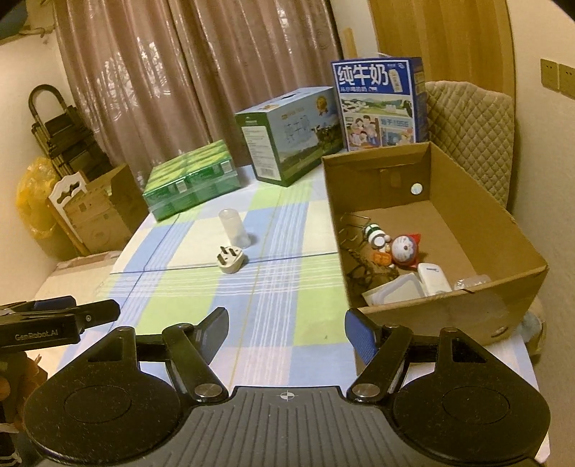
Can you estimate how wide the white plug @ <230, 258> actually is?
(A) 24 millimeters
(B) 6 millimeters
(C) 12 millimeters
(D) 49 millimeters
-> D
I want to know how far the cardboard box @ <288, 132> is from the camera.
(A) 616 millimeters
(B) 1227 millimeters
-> A
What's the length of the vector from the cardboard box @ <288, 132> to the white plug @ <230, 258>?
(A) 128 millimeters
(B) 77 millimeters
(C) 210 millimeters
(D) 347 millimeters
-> D
